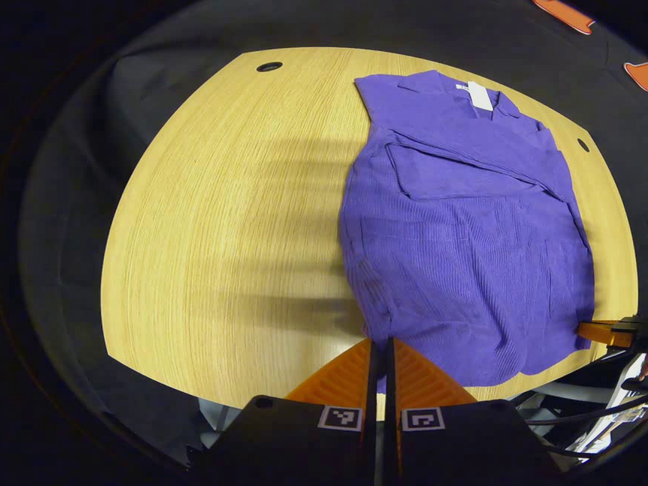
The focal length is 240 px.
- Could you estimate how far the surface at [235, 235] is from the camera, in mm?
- 273 mm.
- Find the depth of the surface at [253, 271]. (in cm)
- 25.9 cm.
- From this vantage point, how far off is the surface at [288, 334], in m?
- 0.236 m.
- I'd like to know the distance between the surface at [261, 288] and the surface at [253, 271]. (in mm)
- 23 mm.
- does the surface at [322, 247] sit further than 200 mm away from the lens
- Yes.
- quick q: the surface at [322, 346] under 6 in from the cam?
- No.
